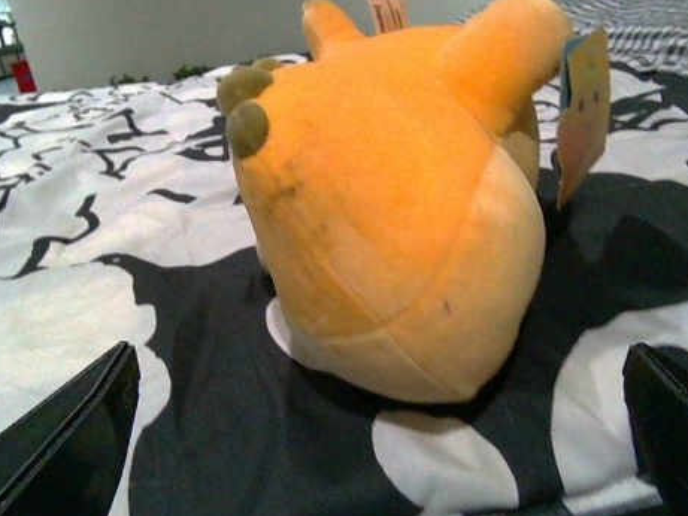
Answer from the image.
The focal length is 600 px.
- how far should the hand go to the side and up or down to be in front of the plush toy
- right by 0.9 cm and up by 0.0 cm
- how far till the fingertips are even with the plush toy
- 9.3 cm
